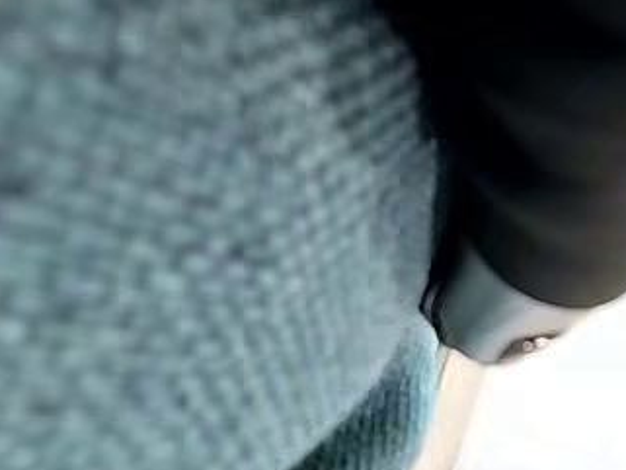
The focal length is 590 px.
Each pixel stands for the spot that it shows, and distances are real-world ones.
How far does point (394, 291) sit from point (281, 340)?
0.061 feet

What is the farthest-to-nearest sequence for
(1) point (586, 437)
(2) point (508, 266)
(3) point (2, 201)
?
(1) point (586, 437) > (2) point (508, 266) > (3) point (2, 201)

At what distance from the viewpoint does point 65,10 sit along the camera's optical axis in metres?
0.05

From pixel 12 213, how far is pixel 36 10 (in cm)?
1.5

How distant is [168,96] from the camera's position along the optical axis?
0.05 m

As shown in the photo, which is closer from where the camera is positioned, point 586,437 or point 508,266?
point 508,266

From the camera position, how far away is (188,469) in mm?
63

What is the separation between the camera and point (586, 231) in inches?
2.43

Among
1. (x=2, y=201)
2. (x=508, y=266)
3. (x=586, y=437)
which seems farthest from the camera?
(x=586, y=437)

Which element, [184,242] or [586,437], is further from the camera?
[586,437]

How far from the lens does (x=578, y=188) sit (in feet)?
0.19

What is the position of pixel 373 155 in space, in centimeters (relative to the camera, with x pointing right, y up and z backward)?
(0.7, 0.9, -6.6)

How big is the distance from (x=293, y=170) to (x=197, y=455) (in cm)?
3.2

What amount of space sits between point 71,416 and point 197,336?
1.3 centimetres

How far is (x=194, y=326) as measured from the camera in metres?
0.06

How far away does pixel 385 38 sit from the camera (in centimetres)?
6.4

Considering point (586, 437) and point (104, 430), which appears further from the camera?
point (586, 437)

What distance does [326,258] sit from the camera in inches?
2.58

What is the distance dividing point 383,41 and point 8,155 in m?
0.04

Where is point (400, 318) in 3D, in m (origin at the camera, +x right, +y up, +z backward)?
(0.012, -0.011, -0.079)

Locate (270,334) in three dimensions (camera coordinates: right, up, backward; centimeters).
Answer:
(-0.4, -1.1, -6.4)

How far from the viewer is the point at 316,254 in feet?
0.21
